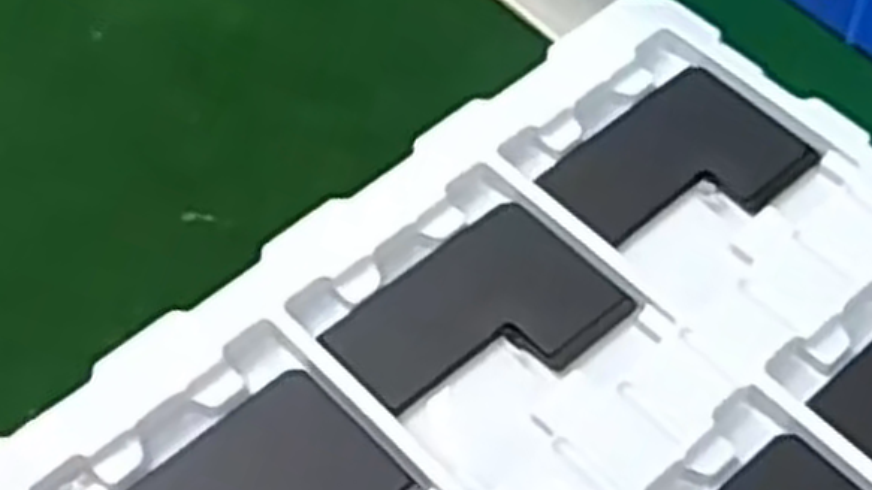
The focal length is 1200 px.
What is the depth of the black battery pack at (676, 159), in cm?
45.1
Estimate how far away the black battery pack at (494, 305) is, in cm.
41.6
